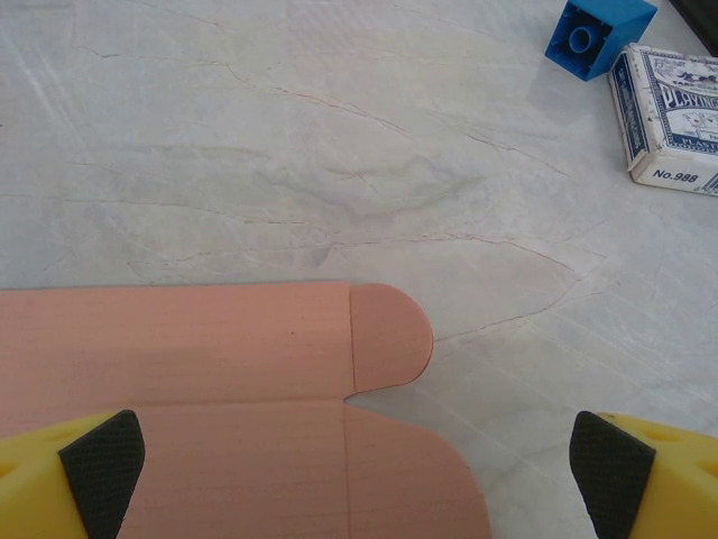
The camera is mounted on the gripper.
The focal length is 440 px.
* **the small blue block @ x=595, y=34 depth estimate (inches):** 9
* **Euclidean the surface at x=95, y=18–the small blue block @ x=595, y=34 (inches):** 11
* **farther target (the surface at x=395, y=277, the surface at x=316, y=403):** surface at x=395, y=277
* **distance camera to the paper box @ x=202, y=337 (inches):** 6
